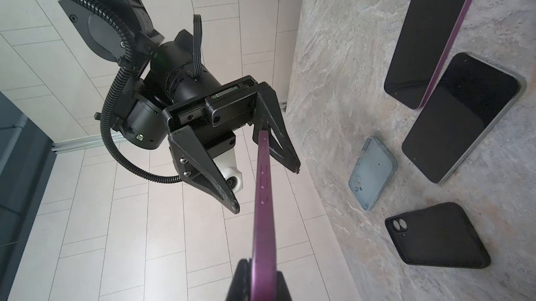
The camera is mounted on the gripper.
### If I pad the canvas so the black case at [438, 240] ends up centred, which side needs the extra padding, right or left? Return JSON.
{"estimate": "right"}

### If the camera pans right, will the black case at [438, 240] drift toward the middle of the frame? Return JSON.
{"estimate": "yes"}

